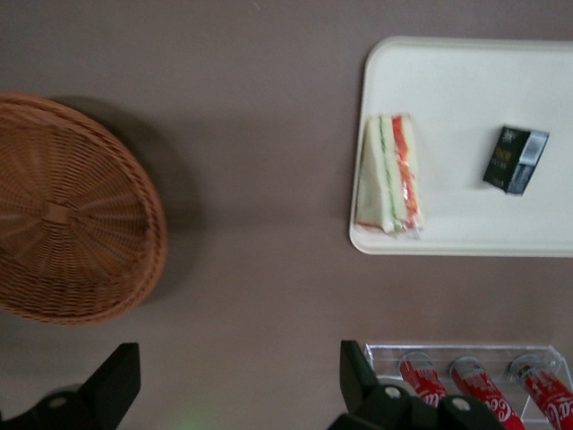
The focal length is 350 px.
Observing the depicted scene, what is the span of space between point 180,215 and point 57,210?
0.152m

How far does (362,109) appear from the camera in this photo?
0.410m

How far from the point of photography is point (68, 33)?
0.379 m

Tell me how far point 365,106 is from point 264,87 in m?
0.121

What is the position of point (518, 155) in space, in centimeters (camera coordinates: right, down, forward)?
(25.5, -7.1, 38.2)

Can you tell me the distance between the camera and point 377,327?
537 millimetres

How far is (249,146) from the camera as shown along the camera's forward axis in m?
0.429

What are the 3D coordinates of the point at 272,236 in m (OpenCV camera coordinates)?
(-0.022, 0.023, 0.476)

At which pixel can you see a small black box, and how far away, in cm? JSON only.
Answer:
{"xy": [516, 160], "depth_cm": 38.6}

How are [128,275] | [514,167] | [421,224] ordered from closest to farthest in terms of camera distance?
[421,224]
[514,167]
[128,275]

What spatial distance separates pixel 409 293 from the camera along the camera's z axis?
0.514m

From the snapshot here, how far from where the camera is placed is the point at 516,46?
388 mm

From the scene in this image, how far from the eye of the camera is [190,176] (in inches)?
17.40

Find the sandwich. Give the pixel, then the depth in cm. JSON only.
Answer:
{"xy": [389, 175], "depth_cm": 37.8}

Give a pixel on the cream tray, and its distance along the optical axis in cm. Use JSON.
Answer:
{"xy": [466, 81], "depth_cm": 40.1}

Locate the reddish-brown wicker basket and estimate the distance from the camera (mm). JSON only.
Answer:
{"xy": [64, 215], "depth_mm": 443}

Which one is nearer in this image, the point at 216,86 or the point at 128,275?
the point at 216,86

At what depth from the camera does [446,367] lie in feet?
1.845

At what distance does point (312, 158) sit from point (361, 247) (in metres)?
0.142

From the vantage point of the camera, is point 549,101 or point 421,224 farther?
point 549,101

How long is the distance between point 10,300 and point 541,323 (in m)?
0.768
